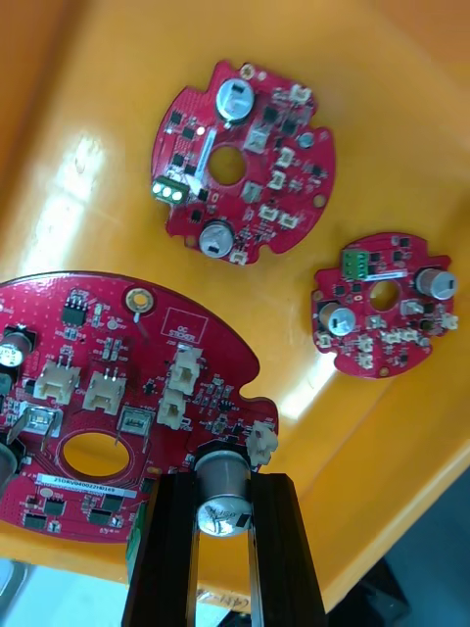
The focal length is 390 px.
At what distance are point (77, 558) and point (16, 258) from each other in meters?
0.175

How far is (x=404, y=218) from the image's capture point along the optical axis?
8.73 inches

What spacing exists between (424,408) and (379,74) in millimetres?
195

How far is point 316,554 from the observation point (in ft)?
0.883

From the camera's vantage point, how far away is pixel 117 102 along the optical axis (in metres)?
0.181

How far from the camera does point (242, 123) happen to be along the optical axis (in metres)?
0.184

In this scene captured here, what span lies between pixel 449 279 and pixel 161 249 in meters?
0.163

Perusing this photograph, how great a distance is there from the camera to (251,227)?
201 mm

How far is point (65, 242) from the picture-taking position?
0.668 feet

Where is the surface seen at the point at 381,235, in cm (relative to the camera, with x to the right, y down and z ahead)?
(9.0, -4.0, 22.2)

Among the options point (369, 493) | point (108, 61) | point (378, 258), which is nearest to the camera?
point (108, 61)

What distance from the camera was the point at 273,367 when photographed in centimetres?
25.0

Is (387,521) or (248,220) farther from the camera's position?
(387,521)

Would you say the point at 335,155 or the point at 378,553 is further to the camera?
the point at 378,553

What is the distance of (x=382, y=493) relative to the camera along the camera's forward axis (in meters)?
0.246

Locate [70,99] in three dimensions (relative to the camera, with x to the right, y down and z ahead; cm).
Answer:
(-7.3, -9.6, 17.8)

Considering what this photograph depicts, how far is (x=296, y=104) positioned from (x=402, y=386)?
0.629ft

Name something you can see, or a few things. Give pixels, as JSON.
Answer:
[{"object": "red circuit board", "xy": [109, 392]}]
